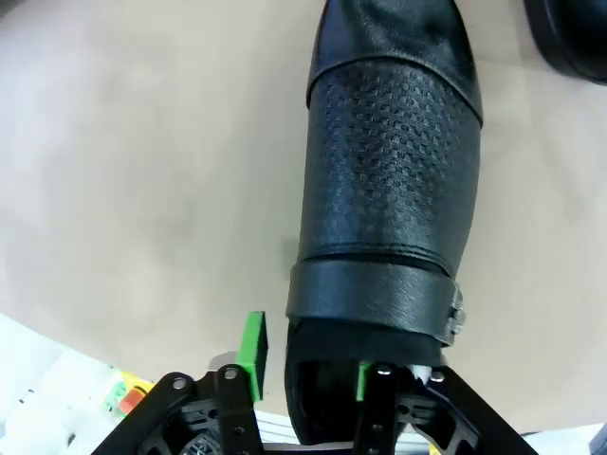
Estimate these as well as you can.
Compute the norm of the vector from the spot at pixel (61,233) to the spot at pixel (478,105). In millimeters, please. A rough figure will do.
333
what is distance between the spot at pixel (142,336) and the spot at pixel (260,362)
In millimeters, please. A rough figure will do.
220
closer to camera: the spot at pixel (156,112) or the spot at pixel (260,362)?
spot at pixel (260,362)
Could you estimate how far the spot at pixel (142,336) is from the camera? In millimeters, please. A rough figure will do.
285
